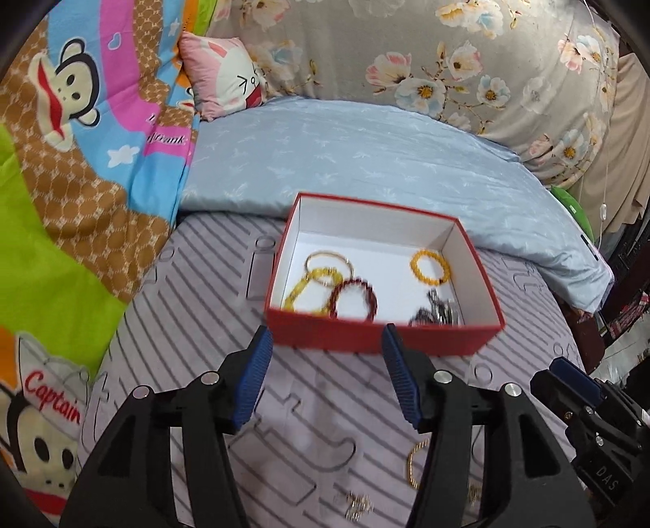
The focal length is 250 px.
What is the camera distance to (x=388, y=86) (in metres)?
0.82

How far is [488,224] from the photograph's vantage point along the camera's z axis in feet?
1.26

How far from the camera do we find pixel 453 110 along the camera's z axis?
0.84 meters

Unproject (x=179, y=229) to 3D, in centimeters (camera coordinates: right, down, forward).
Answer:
(-22.3, -5.3, 33.4)

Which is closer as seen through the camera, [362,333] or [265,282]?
[362,333]

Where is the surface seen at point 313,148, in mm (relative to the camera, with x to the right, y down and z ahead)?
(-24, -252, 503)

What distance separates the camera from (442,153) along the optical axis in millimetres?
654

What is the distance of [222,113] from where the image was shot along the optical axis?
0.66 m

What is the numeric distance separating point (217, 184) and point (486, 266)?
0.45 m

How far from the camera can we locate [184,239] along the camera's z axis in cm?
31.7

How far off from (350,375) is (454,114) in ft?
3.76

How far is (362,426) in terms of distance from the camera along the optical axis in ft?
0.59

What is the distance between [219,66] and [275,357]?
2.771 ft

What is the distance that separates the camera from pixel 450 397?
0.06 metres

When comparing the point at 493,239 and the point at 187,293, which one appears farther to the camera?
the point at 493,239

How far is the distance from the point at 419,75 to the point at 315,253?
94.9 cm

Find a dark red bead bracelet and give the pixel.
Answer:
(352, 300)

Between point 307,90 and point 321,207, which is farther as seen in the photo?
point 307,90
